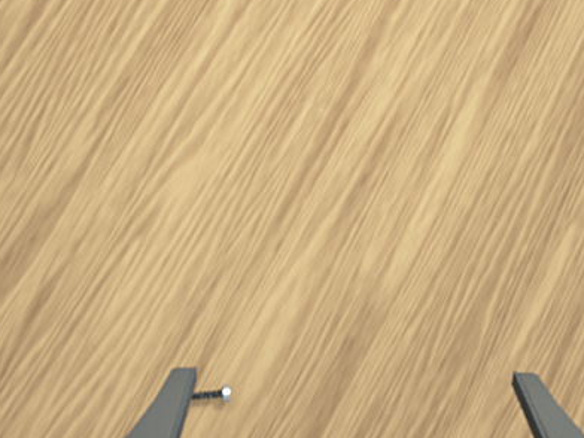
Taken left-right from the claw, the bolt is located 79 mm to the left.
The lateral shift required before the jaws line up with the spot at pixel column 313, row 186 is 15 mm to the left.
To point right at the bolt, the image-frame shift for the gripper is down.
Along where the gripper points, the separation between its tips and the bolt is 186 mm.
